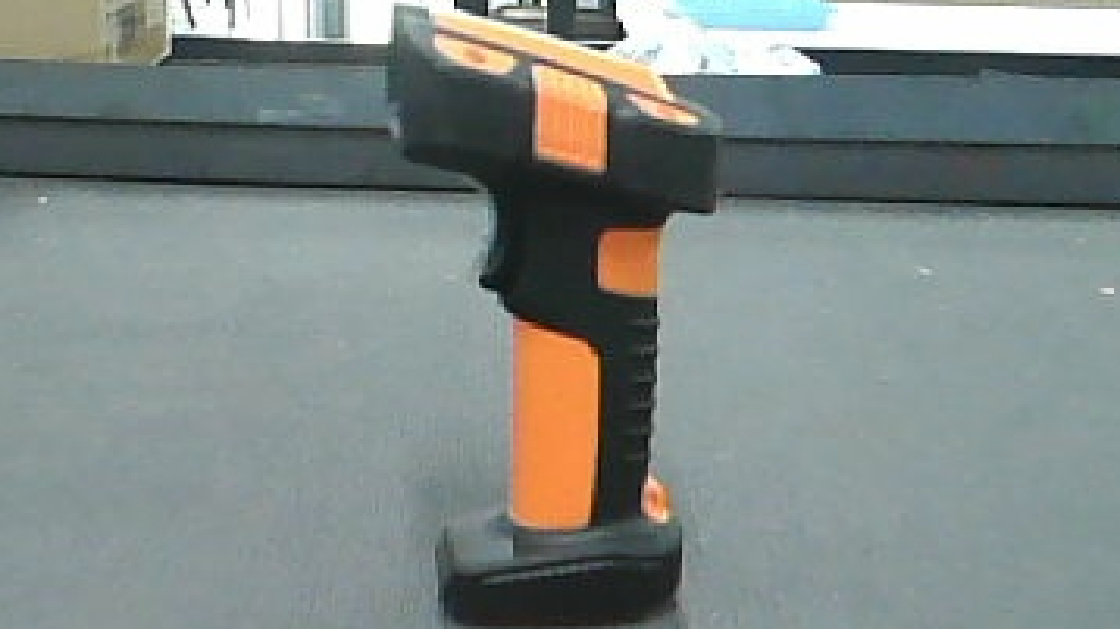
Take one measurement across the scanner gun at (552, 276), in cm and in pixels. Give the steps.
Actual size ≈ 17.8 cm
Edges: (552, 35), (552, 621)
Size in pixels = 621 - 35 = 586 px
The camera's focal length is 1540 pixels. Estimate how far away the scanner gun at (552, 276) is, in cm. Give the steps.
Distance = focal length × actual size / size in pixels = 1540 × 17.8 / 586 = 46.8 cm
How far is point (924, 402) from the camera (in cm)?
67.8
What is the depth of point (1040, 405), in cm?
67.9
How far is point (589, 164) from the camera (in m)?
0.416
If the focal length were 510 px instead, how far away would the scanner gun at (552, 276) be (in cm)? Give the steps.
Distance = focal length × actual size / size in pixels = 510 × 17.8 / 586 = 15.5 cm
